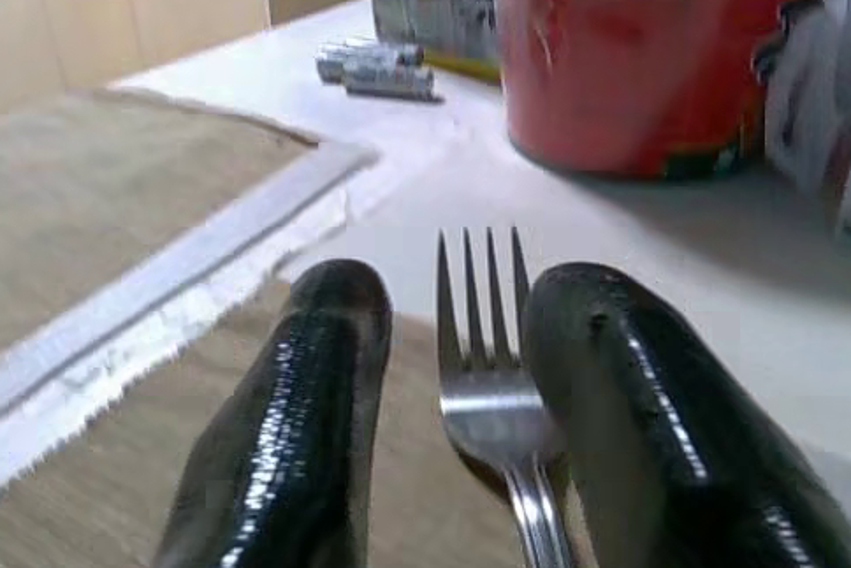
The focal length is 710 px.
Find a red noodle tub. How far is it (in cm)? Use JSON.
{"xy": [639, 16], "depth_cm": 23.1}
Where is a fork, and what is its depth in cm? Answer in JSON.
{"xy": [498, 422], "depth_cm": 15.6}
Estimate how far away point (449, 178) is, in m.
0.277
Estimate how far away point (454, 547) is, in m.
0.131
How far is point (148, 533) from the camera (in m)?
0.136
